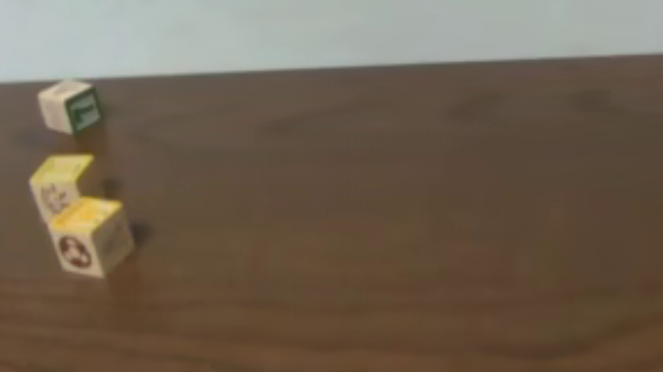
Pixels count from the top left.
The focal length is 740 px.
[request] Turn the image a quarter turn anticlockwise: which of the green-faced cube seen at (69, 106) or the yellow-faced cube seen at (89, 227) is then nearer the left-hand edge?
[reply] The green-faced cube
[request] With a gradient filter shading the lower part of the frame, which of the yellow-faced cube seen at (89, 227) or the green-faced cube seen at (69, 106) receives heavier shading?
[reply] The yellow-faced cube
